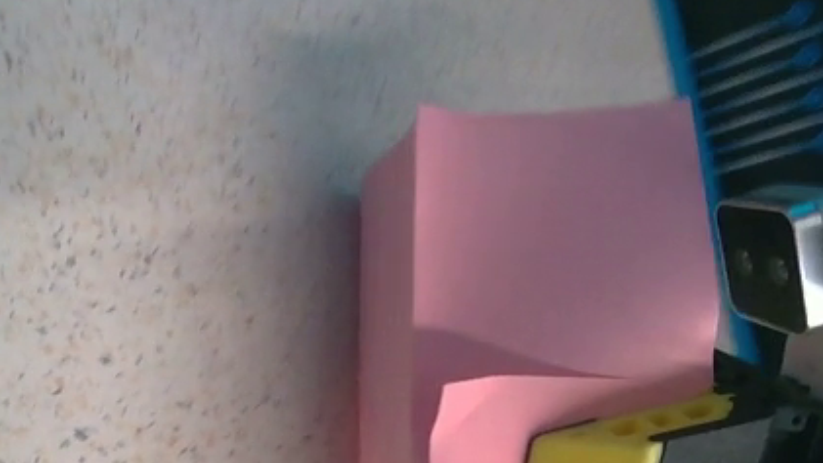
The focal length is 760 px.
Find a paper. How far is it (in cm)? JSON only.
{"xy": [542, 276], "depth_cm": 25.4}
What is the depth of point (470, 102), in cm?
43.8
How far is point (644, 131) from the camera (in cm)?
26.1
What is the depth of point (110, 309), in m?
0.27
